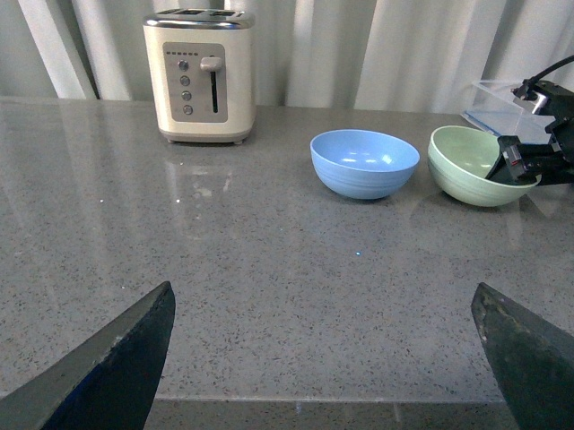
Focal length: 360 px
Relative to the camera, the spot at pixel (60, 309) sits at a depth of 27.8 cm.
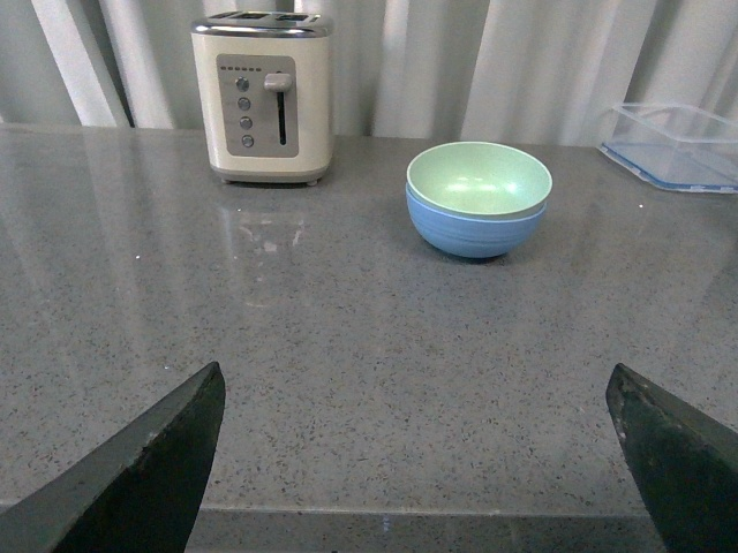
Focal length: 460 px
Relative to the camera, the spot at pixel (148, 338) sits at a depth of 33.0 cm.
